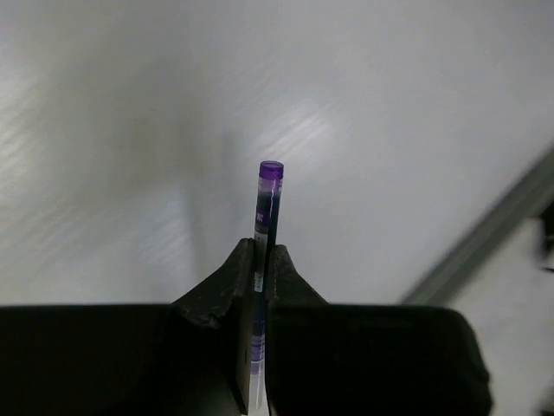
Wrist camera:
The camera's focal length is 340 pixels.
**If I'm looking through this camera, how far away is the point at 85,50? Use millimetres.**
about 146 mm

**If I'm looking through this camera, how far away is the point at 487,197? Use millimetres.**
about 363 mm

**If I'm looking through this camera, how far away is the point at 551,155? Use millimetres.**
about 413 mm

